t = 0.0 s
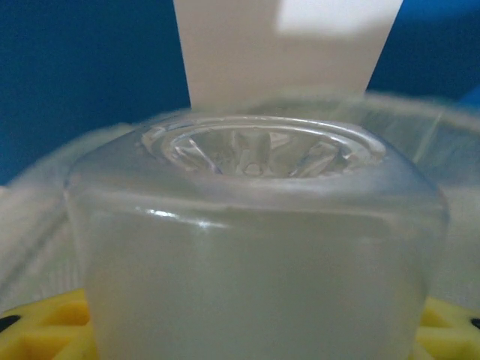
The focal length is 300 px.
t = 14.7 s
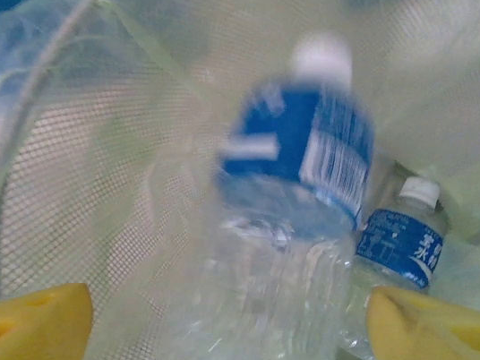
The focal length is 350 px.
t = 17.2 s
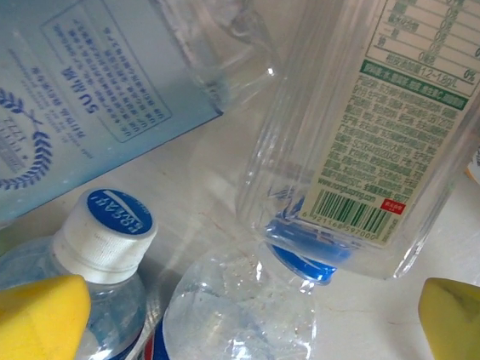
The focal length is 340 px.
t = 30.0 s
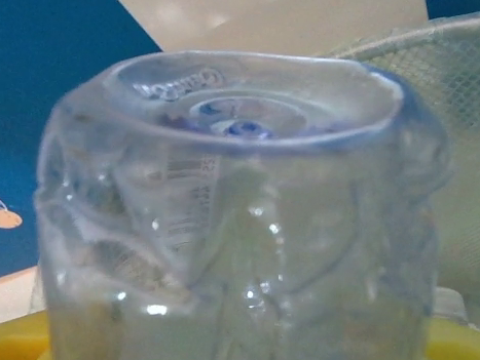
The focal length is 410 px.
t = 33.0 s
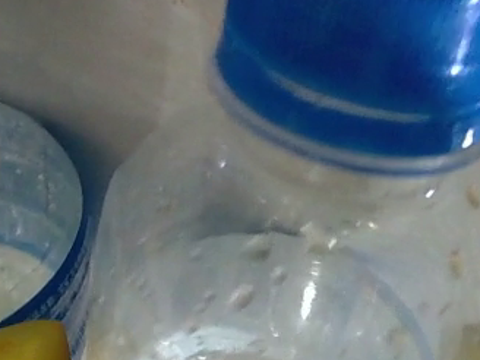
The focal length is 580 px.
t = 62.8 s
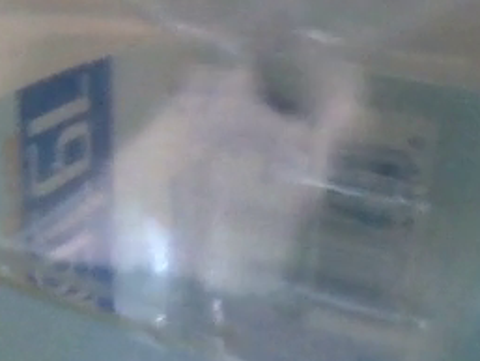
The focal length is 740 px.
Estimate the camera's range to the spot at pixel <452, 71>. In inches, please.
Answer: 3.1 inches
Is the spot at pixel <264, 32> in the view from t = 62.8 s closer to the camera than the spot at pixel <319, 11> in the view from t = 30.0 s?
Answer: yes
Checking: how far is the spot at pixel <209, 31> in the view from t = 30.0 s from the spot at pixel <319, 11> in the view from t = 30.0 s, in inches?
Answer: 2.1 inches
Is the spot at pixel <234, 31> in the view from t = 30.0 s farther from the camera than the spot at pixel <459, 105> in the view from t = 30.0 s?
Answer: yes
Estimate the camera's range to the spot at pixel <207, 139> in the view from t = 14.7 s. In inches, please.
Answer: 10.5 inches
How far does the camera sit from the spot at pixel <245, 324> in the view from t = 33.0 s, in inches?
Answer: 3.2 inches
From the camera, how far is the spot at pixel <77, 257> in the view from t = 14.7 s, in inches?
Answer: 7.0 inches
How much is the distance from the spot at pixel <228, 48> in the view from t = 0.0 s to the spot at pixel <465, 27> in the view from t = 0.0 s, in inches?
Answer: 5.4 inches
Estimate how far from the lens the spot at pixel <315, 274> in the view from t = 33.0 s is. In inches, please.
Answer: 3.3 inches
